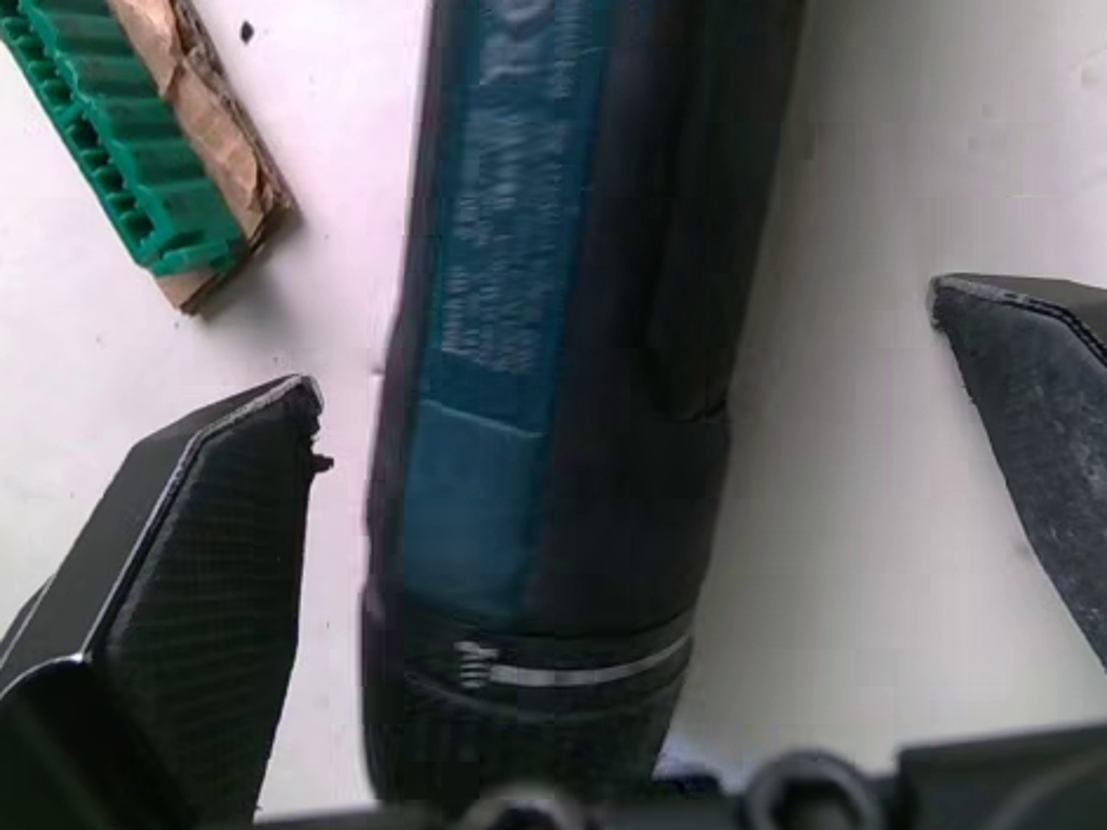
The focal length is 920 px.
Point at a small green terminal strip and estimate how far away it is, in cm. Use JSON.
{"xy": [113, 121], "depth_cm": 11.8}
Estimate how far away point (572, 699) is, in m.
0.08
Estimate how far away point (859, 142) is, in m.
0.10
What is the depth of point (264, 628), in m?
0.09
